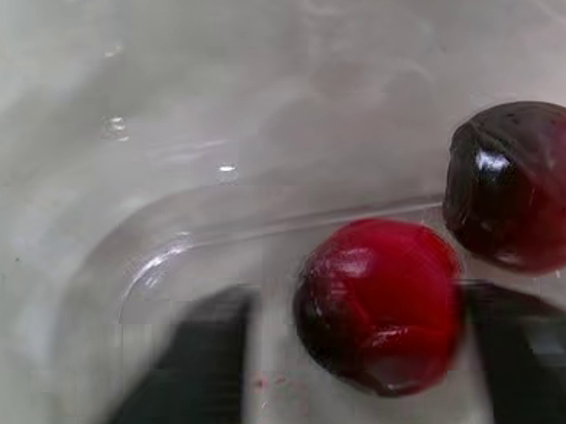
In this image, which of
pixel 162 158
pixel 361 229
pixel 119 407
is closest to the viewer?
pixel 119 407

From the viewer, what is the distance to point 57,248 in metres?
0.118

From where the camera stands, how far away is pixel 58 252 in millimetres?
118

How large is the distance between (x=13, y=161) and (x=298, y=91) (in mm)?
63

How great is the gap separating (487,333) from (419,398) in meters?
0.027

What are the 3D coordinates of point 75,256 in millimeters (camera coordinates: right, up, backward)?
(-42, -9, -117)

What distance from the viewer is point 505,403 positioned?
7.8 centimetres

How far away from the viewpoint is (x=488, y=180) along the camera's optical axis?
0.338 feet

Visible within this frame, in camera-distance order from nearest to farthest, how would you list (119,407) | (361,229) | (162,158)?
(119,407)
(361,229)
(162,158)

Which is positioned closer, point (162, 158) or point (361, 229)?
point (361, 229)

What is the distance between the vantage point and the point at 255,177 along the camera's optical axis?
0.122 meters

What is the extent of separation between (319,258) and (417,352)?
0.022m

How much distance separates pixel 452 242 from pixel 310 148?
0.036 metres

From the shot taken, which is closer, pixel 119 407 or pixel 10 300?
pixel 119 407

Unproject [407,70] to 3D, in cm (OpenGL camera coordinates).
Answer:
(2.8, 3.1, -12.8)

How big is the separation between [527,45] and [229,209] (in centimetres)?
7.7

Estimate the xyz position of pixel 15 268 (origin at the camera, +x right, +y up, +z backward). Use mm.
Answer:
(-54, -12, -117)

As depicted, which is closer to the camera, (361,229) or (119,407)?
(119,407)

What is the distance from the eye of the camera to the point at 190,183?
0.401 feet

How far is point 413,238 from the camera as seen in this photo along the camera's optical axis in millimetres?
93

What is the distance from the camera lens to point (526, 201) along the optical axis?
3.94 inches

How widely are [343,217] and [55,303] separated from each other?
60mm

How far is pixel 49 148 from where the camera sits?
0.127 metres
